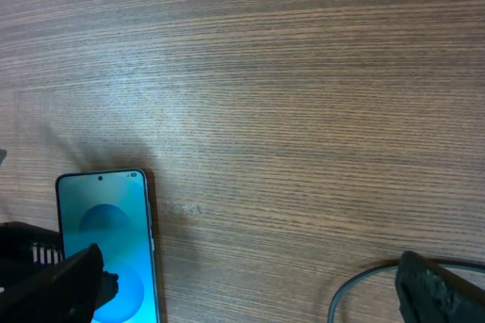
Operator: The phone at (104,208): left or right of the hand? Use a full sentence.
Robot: In the photo, the phone at (104,208) is found to the left of the gripper.
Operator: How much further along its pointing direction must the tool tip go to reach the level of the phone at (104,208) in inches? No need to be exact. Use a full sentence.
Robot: For the fingertips to be even with the phone at (104,208), the arm must advance 5 inches.
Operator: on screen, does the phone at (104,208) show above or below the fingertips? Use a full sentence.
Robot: In the picture, the phone at (104,208) is above the fingertips.
